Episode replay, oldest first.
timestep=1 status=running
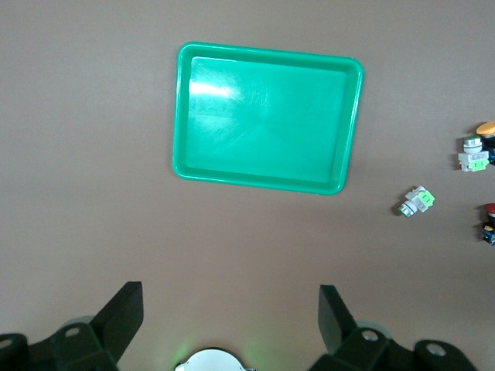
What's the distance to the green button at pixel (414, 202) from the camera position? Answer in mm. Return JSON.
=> {"result_mm": 583}
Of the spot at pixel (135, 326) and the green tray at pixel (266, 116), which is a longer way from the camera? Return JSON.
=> {"result": "green tray at pixel (266, 116)"}
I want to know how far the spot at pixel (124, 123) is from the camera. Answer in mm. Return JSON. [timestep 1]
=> {"result_mm": 593}
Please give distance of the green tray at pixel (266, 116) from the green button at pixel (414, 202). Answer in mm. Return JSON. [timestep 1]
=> {"result_mm": 336}
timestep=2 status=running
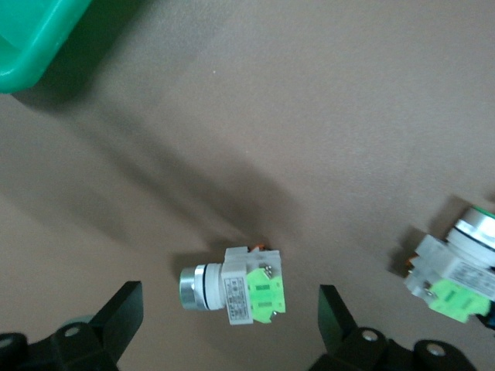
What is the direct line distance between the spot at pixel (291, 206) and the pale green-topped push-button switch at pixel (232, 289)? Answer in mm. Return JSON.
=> {"result_mm": 61}
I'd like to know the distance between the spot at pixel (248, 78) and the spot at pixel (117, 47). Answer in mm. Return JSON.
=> {"result_mm": 72}
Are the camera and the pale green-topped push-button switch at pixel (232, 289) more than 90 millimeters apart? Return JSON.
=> {"result": true}
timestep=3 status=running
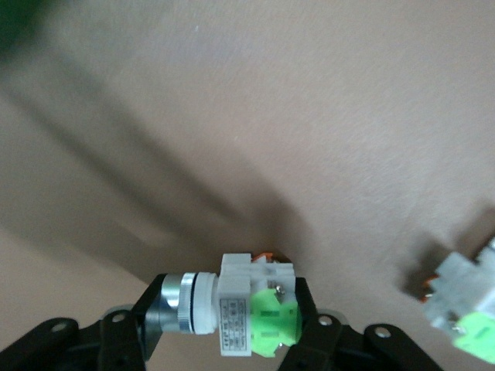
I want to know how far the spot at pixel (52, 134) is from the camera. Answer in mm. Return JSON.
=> {"result_mm": 137}
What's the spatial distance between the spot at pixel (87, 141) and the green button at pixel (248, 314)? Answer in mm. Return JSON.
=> {"result_mm": 107}
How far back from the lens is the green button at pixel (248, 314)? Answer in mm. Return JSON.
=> {"result_mm": 128}
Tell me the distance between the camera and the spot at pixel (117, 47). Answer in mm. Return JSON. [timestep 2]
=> {"result_mm": 160}
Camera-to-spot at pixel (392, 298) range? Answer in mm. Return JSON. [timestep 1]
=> {"result_mm": 661}
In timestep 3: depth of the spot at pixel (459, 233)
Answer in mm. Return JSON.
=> {"result_mm": 150}
